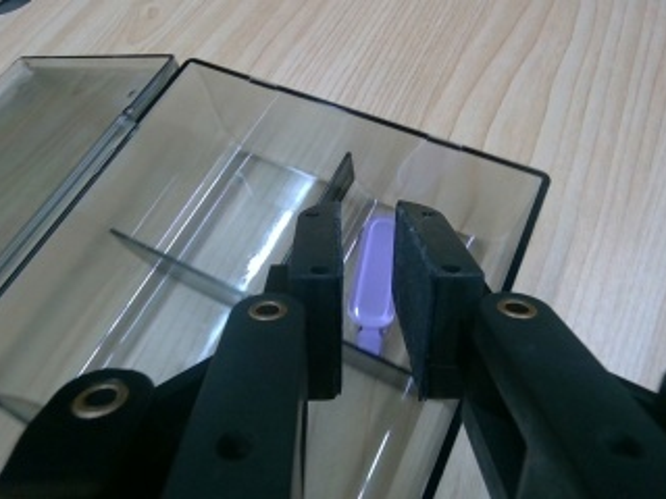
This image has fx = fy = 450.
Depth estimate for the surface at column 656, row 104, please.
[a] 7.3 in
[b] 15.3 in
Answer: a
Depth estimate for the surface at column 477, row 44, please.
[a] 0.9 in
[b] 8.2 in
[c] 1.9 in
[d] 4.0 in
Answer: b
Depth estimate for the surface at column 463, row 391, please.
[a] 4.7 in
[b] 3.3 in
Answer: b
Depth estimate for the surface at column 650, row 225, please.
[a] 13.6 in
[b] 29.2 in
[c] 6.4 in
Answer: c
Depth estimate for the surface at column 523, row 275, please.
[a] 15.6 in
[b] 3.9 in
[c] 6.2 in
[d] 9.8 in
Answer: c
